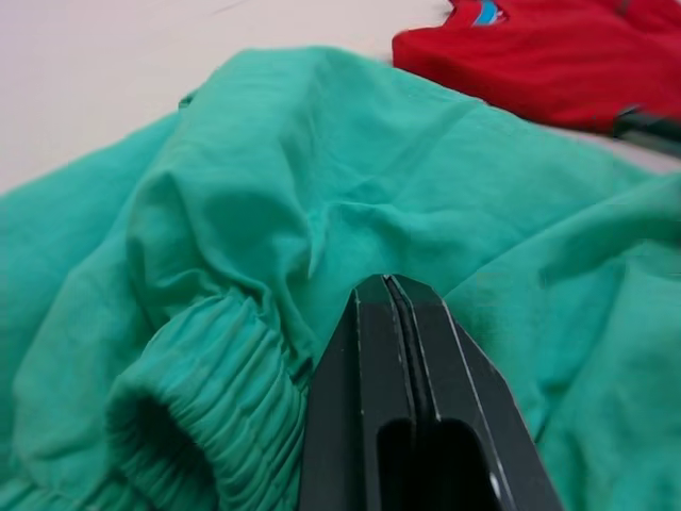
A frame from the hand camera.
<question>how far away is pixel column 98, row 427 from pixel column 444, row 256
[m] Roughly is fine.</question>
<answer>0.08</answer>
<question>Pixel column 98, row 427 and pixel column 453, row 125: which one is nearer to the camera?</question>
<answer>pixel column 98, row 427</answer>
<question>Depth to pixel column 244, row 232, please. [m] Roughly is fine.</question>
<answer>0.09</answer>
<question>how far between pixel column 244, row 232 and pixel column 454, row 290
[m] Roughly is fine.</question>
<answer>0.05</answer>
